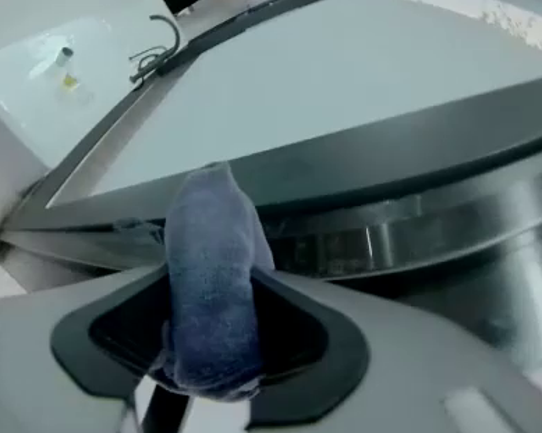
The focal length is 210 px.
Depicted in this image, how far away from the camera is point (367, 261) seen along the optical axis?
0.423ft

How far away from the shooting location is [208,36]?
1.08 m

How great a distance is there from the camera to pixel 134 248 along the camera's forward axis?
0.600 ft

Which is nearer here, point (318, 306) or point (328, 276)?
point (318, 306)

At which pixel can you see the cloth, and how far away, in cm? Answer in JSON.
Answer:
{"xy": [215, 274], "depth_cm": 9.7}

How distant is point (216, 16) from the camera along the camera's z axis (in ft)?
4.85

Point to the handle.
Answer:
(461, 219)

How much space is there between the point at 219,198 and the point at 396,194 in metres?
0.11

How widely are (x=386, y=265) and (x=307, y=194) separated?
66 millimetres

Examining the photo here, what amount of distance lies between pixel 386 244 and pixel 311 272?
48 millimetres

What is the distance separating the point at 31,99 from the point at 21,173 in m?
0.44

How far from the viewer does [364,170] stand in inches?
5.62

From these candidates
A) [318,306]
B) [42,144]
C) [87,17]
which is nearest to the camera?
[318,306]

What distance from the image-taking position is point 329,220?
0.480 ft

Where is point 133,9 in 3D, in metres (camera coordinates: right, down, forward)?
(-0.839, -1.362, 0.748)

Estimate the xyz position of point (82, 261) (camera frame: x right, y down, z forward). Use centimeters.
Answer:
(-22.0, 6.9, 19.5)

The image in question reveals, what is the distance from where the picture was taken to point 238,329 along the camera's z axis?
0.320ft

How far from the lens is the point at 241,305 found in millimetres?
99

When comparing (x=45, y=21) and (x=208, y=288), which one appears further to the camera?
(x=45, y=21)
